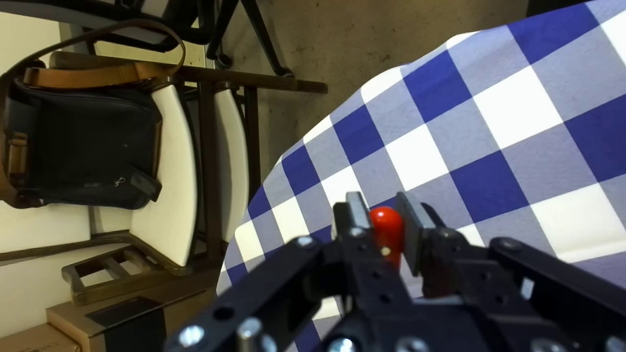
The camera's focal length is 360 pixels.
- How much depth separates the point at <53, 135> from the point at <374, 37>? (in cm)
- 36.9 cm
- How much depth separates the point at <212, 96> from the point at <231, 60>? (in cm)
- 64.6 cm
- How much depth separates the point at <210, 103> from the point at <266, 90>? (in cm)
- 51.3 cm
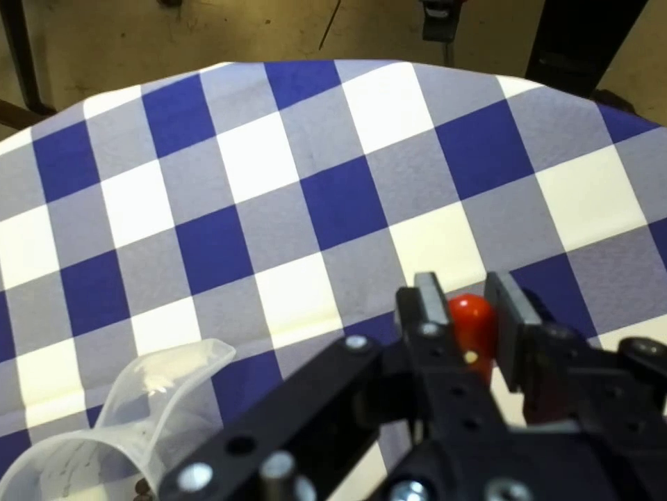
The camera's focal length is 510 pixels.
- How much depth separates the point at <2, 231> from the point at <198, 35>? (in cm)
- 86.0 cm
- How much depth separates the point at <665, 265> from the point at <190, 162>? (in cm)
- 7.5 cm
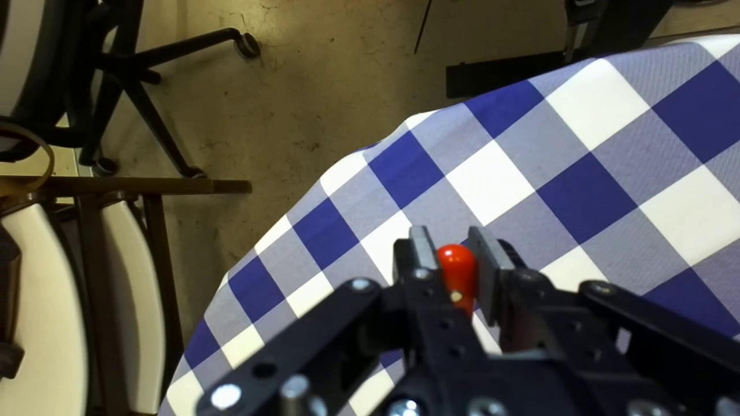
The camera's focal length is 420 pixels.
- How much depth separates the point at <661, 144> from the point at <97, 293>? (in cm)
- 52.9 cm
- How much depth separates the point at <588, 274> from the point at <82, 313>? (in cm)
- 41.3 cm
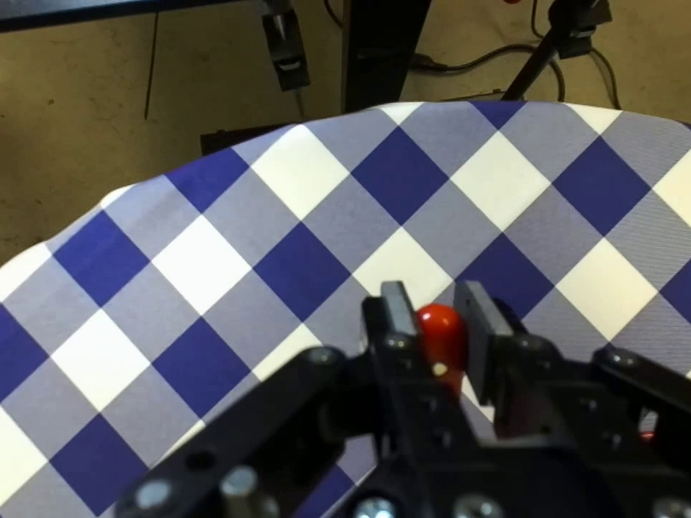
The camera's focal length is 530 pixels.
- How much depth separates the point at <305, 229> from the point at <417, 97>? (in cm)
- 76.8 cm
